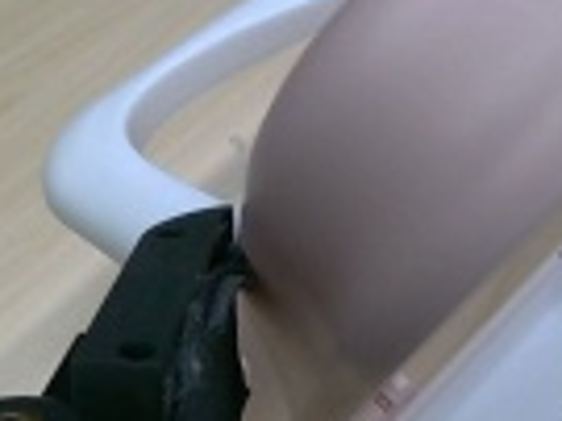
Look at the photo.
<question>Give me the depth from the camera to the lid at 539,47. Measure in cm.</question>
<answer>That's 10.0 centimetres.</answer>
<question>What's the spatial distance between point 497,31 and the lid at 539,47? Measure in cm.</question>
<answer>My estimate is 1.6 centimetres.</answer>
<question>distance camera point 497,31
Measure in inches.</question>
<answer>The depth is 3.4 inches.</answer>
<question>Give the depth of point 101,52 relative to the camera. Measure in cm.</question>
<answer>I'd say 44.1 centimetres.</answer>
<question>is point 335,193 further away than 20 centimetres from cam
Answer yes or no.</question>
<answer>No.</answer>
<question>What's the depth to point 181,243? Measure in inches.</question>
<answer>Roughly 4.0 inches from the viewpoint.</answer>
